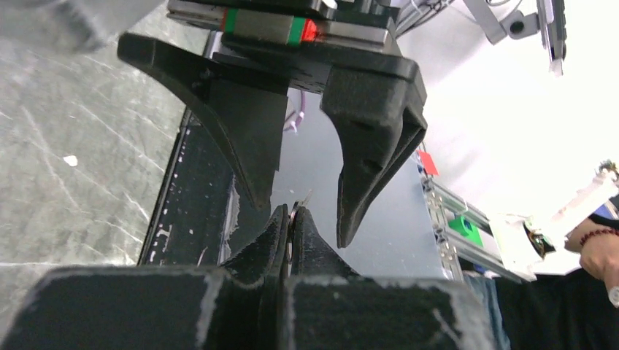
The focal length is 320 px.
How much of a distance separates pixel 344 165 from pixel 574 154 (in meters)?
1.777

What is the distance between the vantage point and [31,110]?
255 mm

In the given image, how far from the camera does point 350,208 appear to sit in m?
0.147

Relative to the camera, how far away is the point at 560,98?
46.09 inches

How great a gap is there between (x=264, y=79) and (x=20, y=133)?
8.48 inches

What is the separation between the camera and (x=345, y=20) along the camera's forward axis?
8.7cm

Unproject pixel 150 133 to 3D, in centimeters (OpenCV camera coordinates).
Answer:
(-15.9, -4.4, 31.6)

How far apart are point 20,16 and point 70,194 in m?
0.180

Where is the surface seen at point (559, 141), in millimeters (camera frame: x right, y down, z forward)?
(1101, -155, 1368)

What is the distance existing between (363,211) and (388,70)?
0.096 meters

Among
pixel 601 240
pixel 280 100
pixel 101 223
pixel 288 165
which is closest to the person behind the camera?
pixel 280 100

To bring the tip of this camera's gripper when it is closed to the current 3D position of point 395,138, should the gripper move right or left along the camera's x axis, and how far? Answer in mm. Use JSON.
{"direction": "right", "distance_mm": 33}

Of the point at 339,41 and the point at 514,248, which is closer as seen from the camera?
the point at 339,41

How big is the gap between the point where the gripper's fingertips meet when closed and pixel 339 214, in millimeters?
23

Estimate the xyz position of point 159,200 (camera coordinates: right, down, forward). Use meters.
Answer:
(-0.139, 0.022, 0.292)

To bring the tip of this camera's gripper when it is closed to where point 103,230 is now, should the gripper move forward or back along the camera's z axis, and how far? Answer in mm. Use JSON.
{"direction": "forward", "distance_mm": 100}

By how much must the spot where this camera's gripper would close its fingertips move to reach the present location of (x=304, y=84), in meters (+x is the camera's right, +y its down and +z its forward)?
(0.004, -0.064, 0.007)

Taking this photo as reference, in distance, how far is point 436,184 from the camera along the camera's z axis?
69.5 centimetres

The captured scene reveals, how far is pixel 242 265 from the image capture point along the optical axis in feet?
0.265

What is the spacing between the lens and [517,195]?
1.736 metres

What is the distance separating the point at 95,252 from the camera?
0.785ft

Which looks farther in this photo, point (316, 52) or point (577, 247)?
point (577, 247)

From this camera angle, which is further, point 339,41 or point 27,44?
point 27,44

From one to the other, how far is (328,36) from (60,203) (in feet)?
0.832

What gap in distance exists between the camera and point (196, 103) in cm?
13.6

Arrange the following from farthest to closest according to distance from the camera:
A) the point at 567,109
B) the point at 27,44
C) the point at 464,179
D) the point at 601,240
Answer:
the point at 464,179 > the point at 567,109 > the point at 601,240 > the point at 27,44

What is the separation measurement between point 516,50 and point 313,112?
34.89 inches
